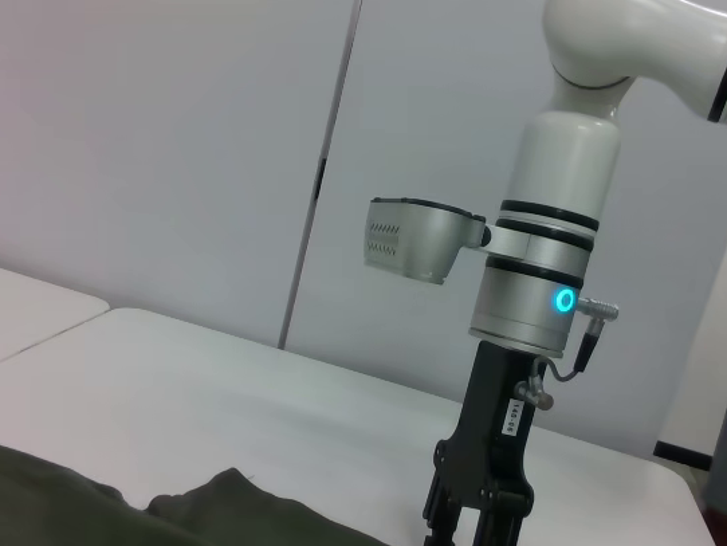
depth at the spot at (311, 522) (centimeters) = 51.4
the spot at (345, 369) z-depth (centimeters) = 81.2
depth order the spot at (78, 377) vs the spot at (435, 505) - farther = spot at (78, 377)
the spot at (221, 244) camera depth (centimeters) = 81.1
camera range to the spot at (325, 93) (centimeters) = 76.3
